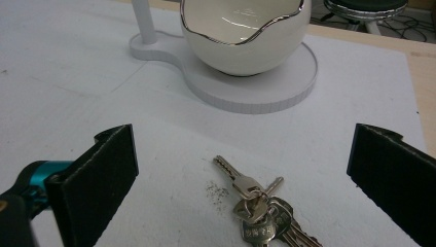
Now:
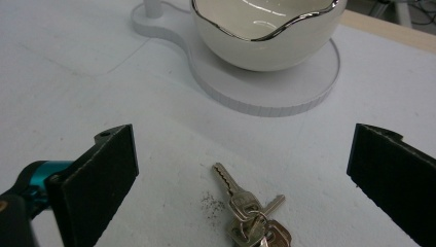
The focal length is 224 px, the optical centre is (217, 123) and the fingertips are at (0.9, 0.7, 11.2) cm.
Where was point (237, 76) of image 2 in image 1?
[228, 82]
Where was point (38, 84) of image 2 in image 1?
[48, 107]
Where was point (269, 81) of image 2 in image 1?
[257, 83]
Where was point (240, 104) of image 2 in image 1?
[233, 104]
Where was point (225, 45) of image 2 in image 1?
[214, 54]
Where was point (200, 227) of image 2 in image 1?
[207, 213]
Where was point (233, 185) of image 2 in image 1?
[233, 172]
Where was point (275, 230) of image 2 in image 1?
[277, 205]
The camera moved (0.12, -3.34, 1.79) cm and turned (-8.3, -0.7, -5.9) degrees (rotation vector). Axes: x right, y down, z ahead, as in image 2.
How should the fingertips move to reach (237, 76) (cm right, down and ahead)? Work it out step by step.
In image 1: (228, 82)
Lens distortion: small
Without the rotation = (228, 82) rotated by (8.3, 0.7, 5.9) degrees = (237, 49)
Disparity in y = 49 - 76 = -27 px
Pixels from centre = 49 - 123 = -74 px
Depth = (focal length · move down - pixels from centre · move ahead) / disparity = (224 · (-3.34) - (-74) · 1.79) / (-27) = (-748.16 - (-132.46)) / (-27) = -615.7 / (-27) = 22.8 cm
Right of the camera = (x - centre x) · depth / focal length = (237 - 217) · 22.8 / 224 = 2.0 cm
Down from the camera = (y - centre y) · depth / focal length = (76 - 123) · 22.8 / 224 = -4.8 cm
Offset = (right, down, depth) - fingertips = (2.0, -4.8, 22.8) - (0.9, 0.7, 11.2) = (1.1, -5.5, 11.6) cm
Would the fingertips close on that exact spot? no
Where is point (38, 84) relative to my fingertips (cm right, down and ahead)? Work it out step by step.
In image 1: (48, 107)
Lens distortion: small
Without the rotation = (48, 107) rotated by (8.3, 0.7, 5.9) degrees = (52, 57)
Disparity in y = 57 - 84 = -27 px
Pixels from centre = 57 - 123 = -66 px
Depth = (focal length · move down - pixels from centre · move ahead) / disparity = (224 · (-3.34) - (-66) · 1.79) / (-27) = (-748.16 - (-118.14)) / (-27) = -630.02 / (-27) = 23.3 cm
Right of the camera ≈ -18.8 cm
Down from the camera ≈ -4.0 cm
Offset = (right, down, depth) - fingertips = (-18.8, -4.0, 23.3) - (0.9, 0.7, 11.2) = (-19.7, -4.7, 12.1) cm
Would the fingertips close on that exact spot? no
